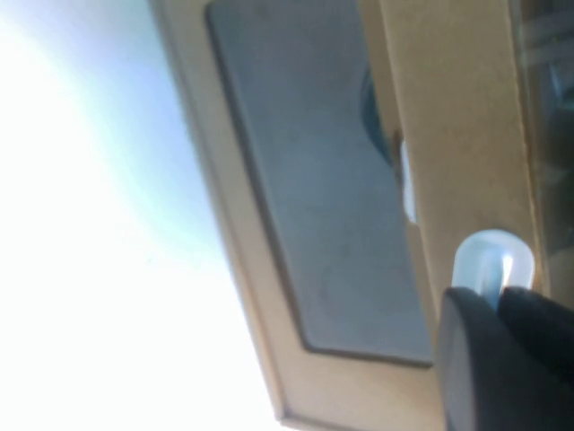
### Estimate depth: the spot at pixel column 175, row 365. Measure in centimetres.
About 27.9 cm from the camera.

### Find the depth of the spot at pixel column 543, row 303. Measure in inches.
It's about 4.1 in away.

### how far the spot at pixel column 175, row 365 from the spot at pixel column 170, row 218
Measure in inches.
Straight line: 3.0 in.

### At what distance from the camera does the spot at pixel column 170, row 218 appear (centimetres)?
28.2 cm from the camera.

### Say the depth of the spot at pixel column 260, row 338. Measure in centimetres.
Around 32.5 cm.

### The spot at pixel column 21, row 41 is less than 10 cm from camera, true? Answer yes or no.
No.

